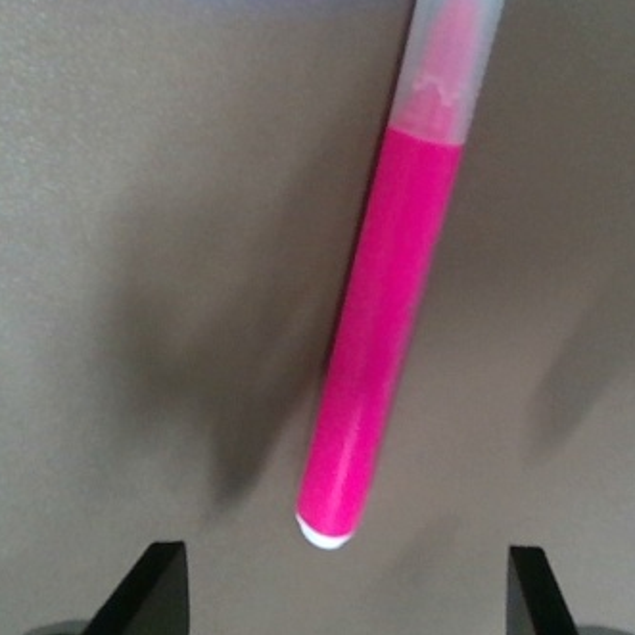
### Robot, how far up or down in your own frame do you need to shift to line up with the magenta pen (inches)? Positive means up.
2.5

### How far away from the viewer does the magenta pen sit (inches)?
6.0

